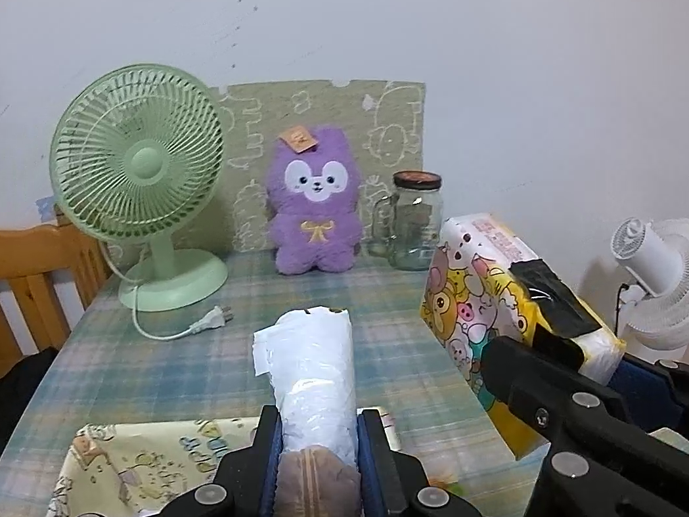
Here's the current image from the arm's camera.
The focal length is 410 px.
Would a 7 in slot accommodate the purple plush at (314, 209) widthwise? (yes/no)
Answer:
yes
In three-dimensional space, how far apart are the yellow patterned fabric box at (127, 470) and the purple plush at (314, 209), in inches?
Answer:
about 16.6 in
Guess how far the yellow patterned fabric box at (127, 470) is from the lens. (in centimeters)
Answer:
about 23.3 cm
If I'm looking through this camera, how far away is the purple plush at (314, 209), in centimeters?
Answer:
about 55.1 cm
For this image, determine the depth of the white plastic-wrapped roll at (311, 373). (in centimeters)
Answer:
about 11.6 cm
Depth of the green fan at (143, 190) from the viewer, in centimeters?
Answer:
about 40.3 cm
